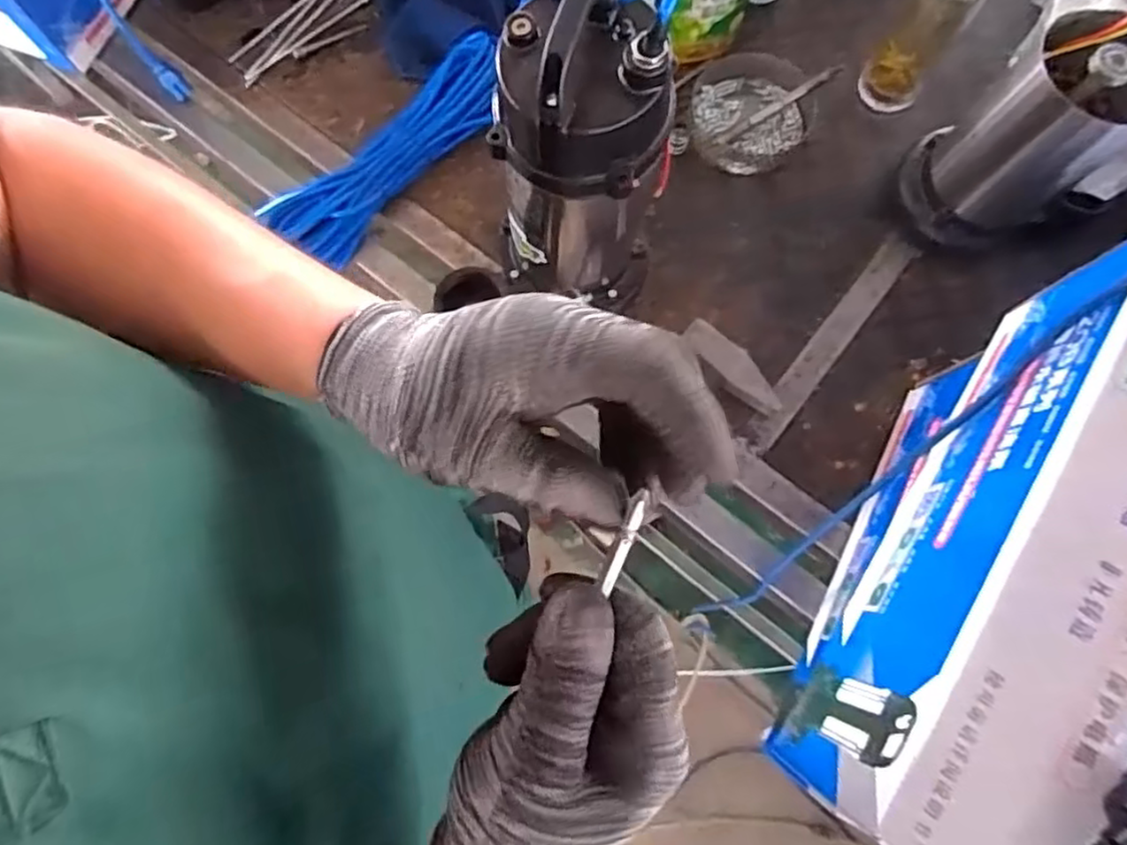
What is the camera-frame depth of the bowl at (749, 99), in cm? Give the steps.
Edges: (684, 114), (814, 114)
Physical size across the line of sight ≈ 15.2 cm
Size in pixels = 814 - 684 = 130 px
Focal length ≈ 690 px
Distance from the camera = focal length · physical size / size in pixels = 690 · 15.2 / 130 = 80.7 cm
